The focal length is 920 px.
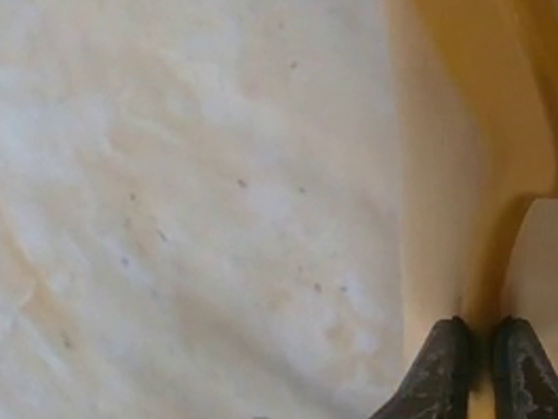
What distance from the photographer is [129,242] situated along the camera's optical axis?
0.848ft

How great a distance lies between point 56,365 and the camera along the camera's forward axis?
33.8 cm

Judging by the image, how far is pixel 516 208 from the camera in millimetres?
138

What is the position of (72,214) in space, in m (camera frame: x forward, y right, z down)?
(0.270, -0.053, 0.001)

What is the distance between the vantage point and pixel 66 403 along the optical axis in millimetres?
352

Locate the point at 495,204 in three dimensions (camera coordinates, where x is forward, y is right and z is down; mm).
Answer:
(140, 34, -1)

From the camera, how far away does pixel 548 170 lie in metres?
0.131

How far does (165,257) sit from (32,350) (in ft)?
0.372

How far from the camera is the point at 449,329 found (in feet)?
0.437

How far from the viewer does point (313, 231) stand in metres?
0.202

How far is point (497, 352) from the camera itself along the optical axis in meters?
0.126

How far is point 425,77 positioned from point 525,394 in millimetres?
66

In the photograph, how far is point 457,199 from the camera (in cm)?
15.7

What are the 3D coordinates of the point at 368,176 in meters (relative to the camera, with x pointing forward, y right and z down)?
(0.181, 0.018, -0.006)

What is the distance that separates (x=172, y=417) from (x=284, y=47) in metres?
0.159
